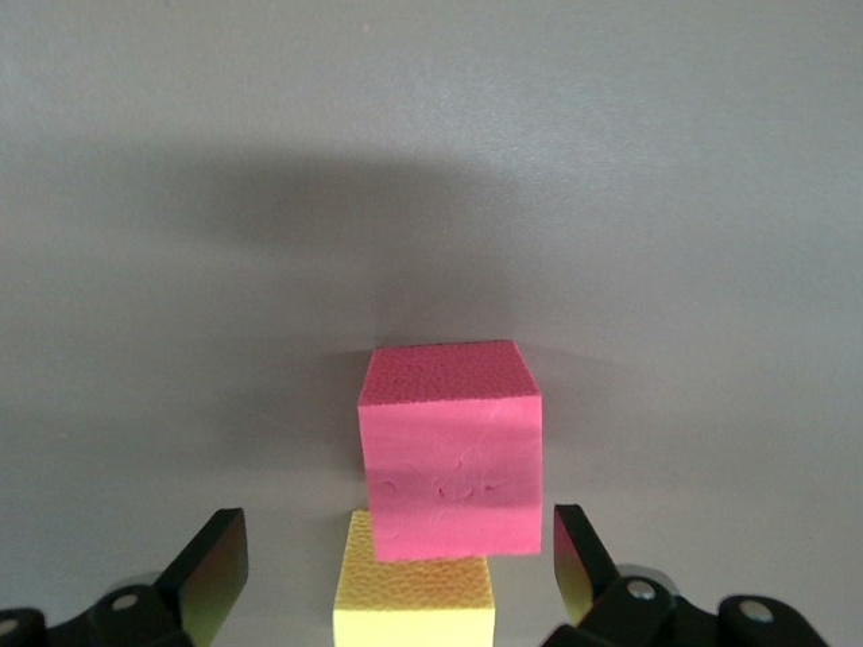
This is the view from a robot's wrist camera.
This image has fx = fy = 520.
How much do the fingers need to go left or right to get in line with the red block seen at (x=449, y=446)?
Close to 1.6 cm right.
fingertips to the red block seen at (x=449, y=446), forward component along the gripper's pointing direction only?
1.0 cm forward.
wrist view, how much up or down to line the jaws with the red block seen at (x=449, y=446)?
Nudge it 1.9 cm up.
